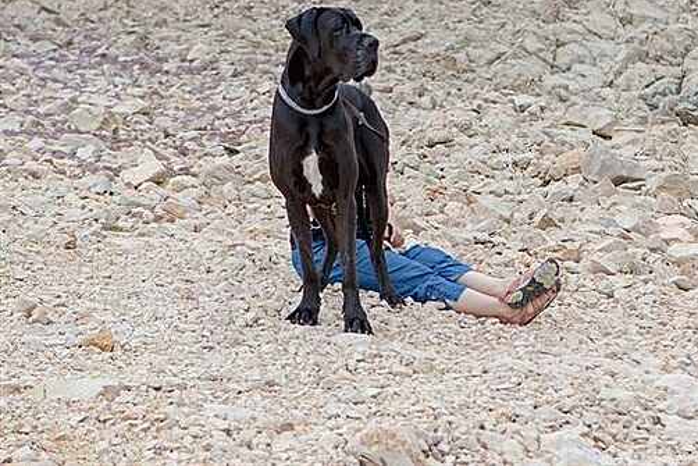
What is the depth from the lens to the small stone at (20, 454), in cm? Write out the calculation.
Opposite edges: (0, 463), (39, 463)
Real size across the view ≈ 10.8 cm
Size in the image = 39 − 0 = 39 px
Focal length ≈ 1280 px
Depth = focal length × real size / size in the image = 1280 × 10.8 / 39 = 354.5 cm
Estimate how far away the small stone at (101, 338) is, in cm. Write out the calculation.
Opposite edges: (81, 342), (117, 342)
Real size across the view ≈ 13.1 cm
Size in the image = 117 − 81 = 36 px
Depth = focal length × real size / size in the image = 1280 × 13.1 / 36 = 465.8 cm
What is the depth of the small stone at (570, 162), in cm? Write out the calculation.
Opposite edges: (553, 162), (580, 162)
Real size across the view ≈ 17.8 cm
Size in the image = 580 − 553 = 27 px
Depth = focal length × real size / size in the image = 1280 × 17.8 / 27 = 843.9 cm
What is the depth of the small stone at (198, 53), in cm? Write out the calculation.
Opposite edges: (186, 55), (212, 51)
Real size across the view ≈ 25.1 cm
Size in the image = √((212 − 186)² + (55 − 51)²) = 26 px
Depth = focal length × real size / size in the image = 1280 × 25.1 / 26 = 1235.7 cm
